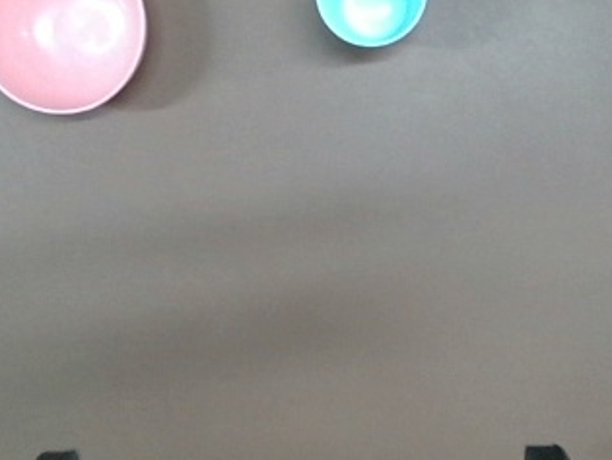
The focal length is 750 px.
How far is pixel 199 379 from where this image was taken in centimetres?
65.8

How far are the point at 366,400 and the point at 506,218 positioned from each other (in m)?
0.19

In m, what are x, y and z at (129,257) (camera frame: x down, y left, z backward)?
(0.022, 0.148, -0.648)

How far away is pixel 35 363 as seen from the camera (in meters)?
0.68

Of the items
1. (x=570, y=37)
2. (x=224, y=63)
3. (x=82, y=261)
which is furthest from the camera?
(x=82, y=261)

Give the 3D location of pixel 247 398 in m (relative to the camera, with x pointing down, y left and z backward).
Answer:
(0.144, 0.049, -0.656)

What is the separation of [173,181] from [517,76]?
0.962 ft

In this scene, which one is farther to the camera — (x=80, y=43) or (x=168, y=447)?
(x=168, y=447)

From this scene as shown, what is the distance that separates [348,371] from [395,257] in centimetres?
10.6

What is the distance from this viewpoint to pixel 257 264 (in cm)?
63.5

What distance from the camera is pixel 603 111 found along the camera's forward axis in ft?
1.90

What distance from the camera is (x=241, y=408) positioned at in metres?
0.66

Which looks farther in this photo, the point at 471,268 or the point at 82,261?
the point at 82,261

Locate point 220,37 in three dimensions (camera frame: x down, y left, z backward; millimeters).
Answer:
(-156, 69, -607)

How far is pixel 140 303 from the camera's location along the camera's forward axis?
0.65 meters

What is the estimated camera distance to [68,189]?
0.65m

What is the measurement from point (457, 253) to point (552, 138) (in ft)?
0.39

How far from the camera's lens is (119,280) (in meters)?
0.65

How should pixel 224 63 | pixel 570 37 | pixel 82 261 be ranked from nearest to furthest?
pixel 570 37
pixel 224 63
pixel 82 261

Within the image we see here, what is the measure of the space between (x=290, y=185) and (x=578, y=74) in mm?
247

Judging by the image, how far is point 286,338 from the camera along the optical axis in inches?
25.30

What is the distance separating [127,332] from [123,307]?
2.2 centimetres

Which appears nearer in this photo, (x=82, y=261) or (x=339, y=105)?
(x=339, y=105)
